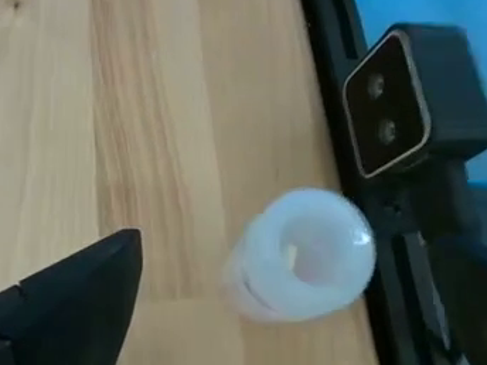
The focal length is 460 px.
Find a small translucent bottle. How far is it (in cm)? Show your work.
Pixel: (302, 263)
Edges: (300, 190), (300, 320)
Size in pixels = 320 − 190 = 130 px
True size ≈ 3.3 cm
Depth = focal length × true size / size in pixels = 460 × 3.3 / 130 = 11.7 cm
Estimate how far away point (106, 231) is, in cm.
16.9
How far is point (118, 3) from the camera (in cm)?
20.5
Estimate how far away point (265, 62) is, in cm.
20.9
